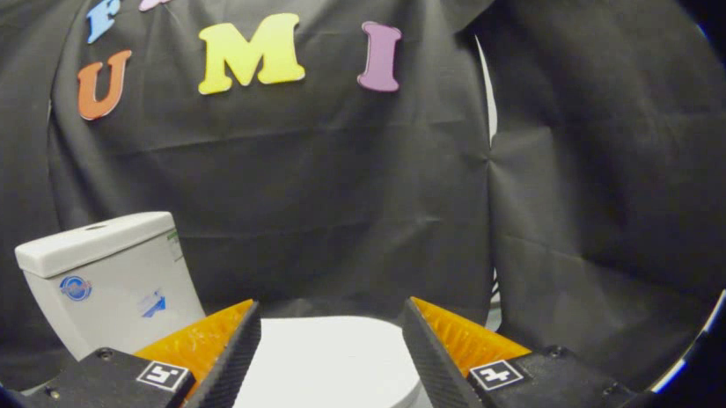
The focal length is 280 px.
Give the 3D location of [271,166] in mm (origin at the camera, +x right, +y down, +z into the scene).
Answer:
(-321, -151, 956)

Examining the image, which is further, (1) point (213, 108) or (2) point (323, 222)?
(2) point (323, 222)

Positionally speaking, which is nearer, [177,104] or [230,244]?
[177,104]

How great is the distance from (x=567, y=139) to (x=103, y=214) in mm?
1582

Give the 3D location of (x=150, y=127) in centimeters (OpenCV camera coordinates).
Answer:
(-77.5, -31.9, 79.1)

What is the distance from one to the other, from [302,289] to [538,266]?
2.983 feet

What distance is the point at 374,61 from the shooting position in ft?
2.791

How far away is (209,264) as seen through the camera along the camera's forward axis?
3.383 ft

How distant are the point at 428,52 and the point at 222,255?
46.77 inches

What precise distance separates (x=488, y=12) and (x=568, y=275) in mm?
826

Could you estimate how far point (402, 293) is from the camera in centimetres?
113.9

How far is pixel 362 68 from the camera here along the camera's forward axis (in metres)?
0.869

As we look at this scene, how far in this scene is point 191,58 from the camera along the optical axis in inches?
29.05

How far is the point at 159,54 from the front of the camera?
0.704m

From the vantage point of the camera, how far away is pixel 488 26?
0.599 meters

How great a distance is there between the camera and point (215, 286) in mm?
1061

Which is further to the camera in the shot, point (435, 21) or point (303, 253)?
point (303, 253)
